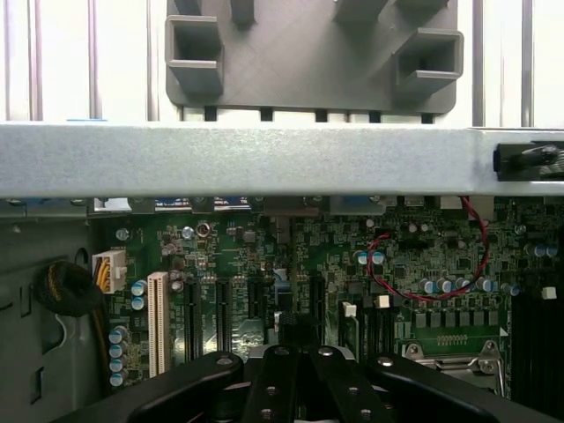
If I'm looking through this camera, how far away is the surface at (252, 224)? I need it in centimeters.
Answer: Maybe 23.0 centimeters.
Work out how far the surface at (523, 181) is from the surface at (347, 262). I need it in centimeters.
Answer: Straight line: 15.4 centimeters.
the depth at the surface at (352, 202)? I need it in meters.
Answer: The depth is 0.122 meters.
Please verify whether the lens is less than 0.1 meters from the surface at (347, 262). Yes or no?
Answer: no
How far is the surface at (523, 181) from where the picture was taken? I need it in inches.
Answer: 3.4 inches from the camera.
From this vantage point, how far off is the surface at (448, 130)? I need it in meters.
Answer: I'd estimate 0.082 meters.
